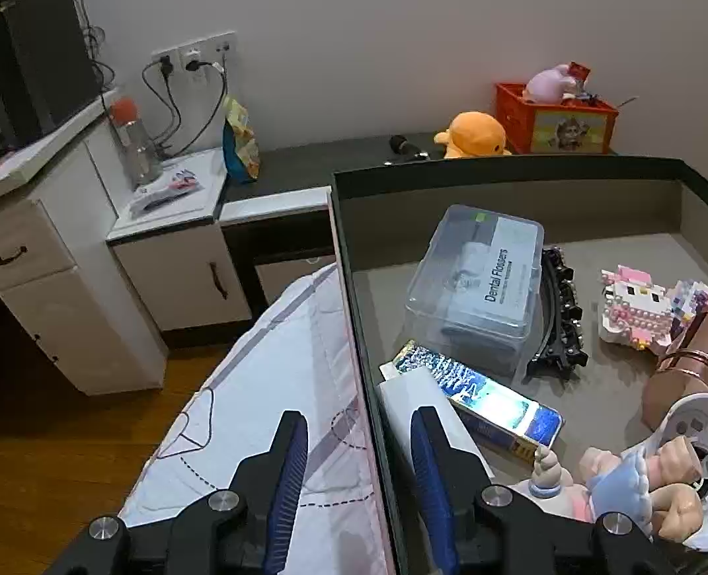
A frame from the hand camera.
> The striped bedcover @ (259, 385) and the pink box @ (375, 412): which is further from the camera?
the striped bedcover
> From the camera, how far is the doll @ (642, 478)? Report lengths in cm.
The doll @ (642, 478) sits about 8.5 cm away.
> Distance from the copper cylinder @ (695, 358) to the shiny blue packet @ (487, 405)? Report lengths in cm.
The distance is about 9.7 cm.
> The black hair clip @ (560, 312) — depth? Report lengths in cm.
Around 19.0 cm.
